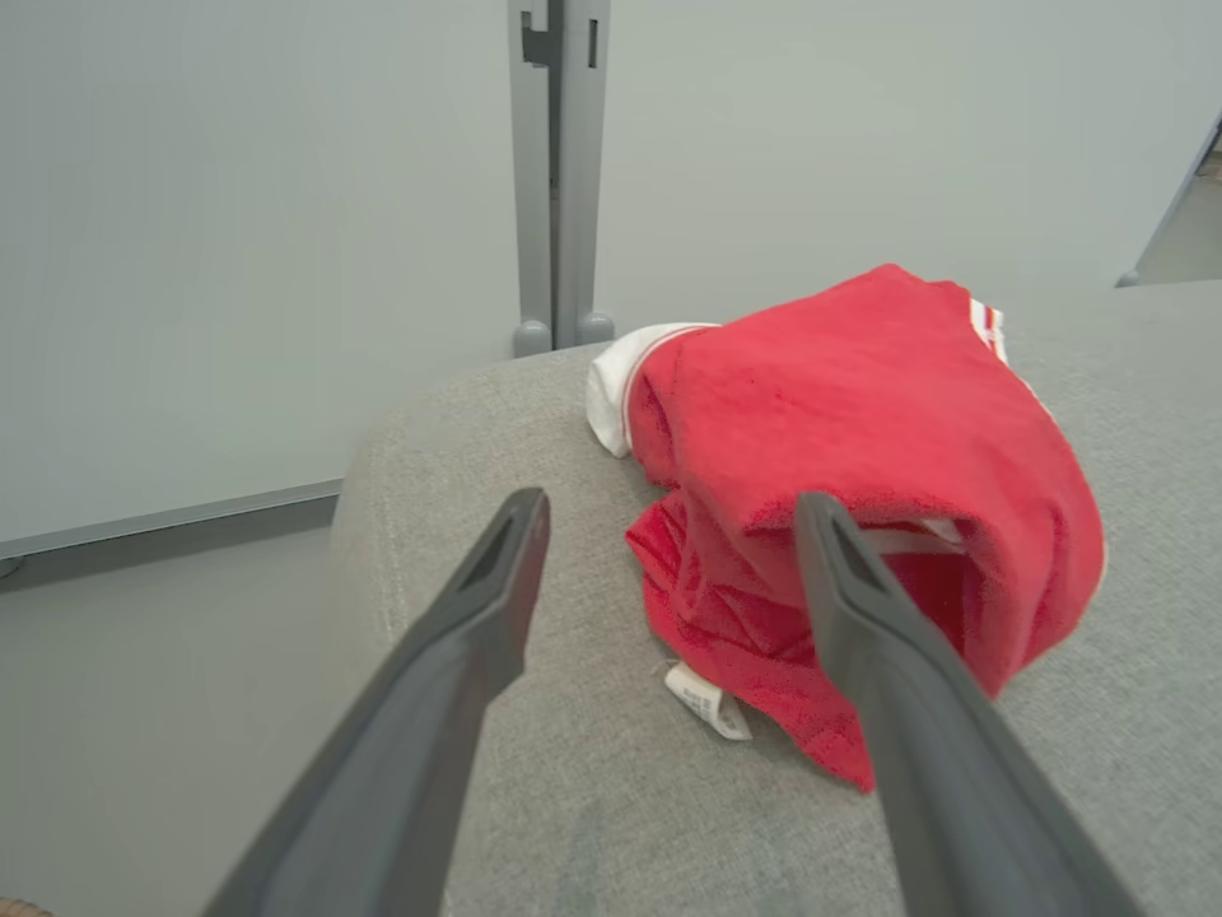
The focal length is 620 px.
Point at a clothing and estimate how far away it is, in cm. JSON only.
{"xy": [852, 396], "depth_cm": 16.0}
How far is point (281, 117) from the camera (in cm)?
45.7
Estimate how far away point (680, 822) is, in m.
0.173
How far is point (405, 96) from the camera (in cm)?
48.3
